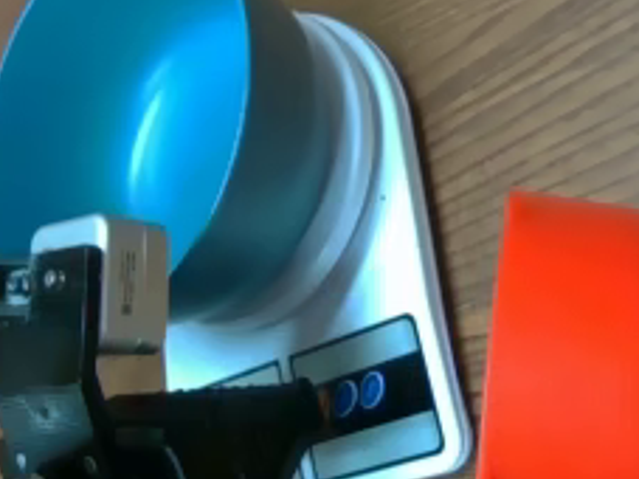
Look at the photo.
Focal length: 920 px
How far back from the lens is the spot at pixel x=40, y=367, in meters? 0.282 m.
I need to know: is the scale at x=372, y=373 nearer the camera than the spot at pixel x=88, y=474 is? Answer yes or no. No.
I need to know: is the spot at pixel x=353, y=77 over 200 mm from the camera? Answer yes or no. Yes.
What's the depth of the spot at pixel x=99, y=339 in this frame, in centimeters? 27.9 cm.
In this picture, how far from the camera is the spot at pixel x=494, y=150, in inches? 14.5 in.
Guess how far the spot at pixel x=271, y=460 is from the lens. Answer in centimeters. 33.6 cm.
